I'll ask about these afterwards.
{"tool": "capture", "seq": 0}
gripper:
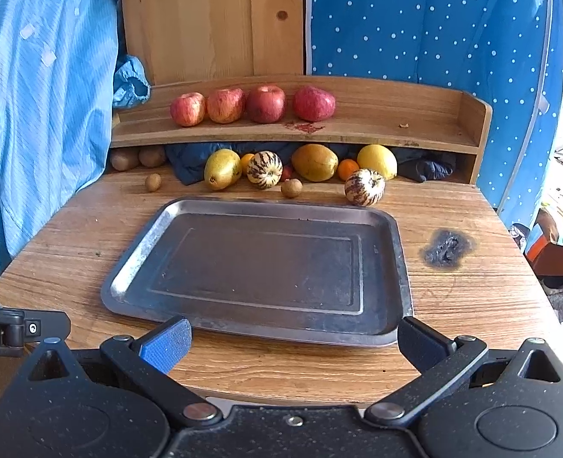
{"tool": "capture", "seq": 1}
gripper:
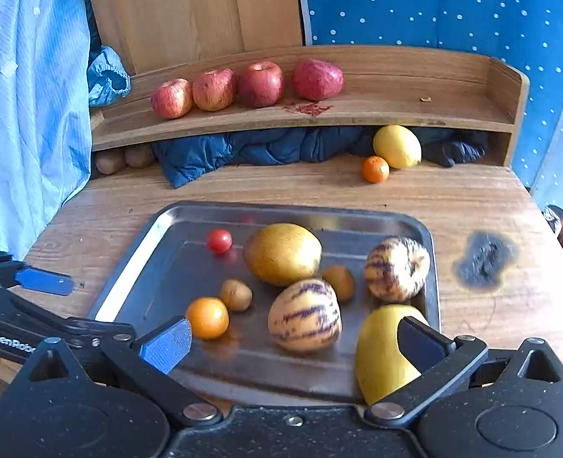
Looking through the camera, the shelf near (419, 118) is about thirty-six centimetres away.
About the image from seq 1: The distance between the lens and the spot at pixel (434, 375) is seven centimetres.
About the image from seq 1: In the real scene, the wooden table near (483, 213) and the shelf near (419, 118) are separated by fourteen centimetres, point to point.
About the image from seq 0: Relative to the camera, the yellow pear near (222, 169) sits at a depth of forty-four centimetres.
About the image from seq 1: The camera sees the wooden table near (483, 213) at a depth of thirty-one centimetres.
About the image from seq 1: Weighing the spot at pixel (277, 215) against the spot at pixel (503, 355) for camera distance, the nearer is the spot at pixel (503, 355).
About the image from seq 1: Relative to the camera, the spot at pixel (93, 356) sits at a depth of eight centimetres.
